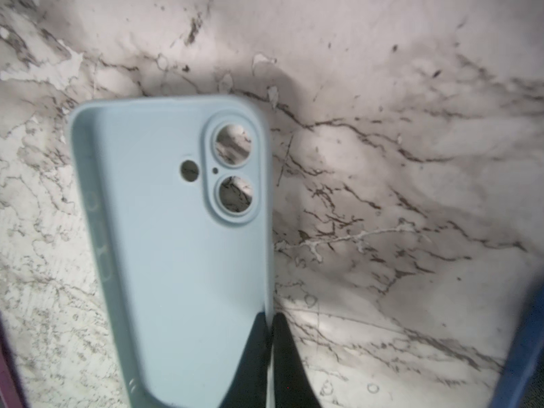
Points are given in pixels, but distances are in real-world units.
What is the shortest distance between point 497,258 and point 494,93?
2.16 inches

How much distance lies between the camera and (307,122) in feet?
0.274

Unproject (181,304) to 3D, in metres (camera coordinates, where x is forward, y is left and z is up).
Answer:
(0.122, 0.048, -0.050)

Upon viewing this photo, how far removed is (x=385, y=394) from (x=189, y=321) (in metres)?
0.103

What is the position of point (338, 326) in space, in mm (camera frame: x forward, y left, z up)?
(107, -31, -53)

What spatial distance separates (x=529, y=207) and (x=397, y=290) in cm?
5.2

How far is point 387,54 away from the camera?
7.3 centimetres

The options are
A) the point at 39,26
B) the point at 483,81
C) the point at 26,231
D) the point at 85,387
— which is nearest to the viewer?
the point at 483,81

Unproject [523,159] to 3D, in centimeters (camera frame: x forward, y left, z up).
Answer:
(7.4, -8.2, 1.4)

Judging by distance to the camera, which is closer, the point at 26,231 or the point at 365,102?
the point at 365,102

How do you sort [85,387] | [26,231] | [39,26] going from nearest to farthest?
[39,26]
[26,231]
[85,387]

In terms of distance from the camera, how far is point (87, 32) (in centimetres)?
8.9

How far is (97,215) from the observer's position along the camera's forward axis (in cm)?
11.5

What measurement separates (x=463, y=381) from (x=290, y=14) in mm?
156

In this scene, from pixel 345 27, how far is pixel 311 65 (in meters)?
0.014

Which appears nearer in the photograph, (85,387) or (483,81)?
(483,81)

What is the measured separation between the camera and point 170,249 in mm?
113

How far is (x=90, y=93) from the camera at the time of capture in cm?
9.7

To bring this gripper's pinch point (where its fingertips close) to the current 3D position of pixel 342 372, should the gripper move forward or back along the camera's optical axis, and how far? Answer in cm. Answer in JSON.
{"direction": "forward", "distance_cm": 1.8}

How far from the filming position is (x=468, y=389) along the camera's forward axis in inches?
4.06

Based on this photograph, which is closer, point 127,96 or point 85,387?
point 127,96

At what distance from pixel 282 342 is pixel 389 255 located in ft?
0.171

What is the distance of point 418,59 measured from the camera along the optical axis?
0.071 meters

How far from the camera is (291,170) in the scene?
90 mm

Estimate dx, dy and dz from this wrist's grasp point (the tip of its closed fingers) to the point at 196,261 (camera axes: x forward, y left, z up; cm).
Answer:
(1.5, 3.6, 2.1)

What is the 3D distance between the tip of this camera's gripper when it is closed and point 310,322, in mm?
24

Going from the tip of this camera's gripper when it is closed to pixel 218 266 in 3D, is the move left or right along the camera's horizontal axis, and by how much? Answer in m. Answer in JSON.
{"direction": "left", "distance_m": 0.024}
